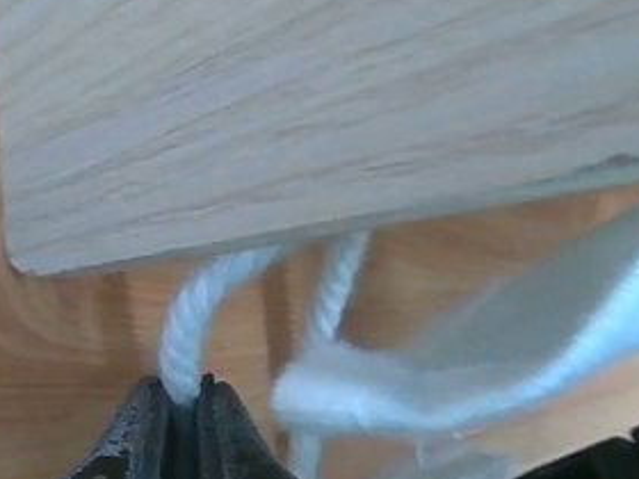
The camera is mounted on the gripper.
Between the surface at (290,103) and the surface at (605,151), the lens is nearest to the surface at (605,151).
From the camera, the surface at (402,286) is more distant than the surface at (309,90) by 10.7 centimeters.
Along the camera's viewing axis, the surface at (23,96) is 13.7 centimeters out.
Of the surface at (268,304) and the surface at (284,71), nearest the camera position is the surface at (284,71).
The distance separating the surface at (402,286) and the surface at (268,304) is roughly 3.2 centimeters.
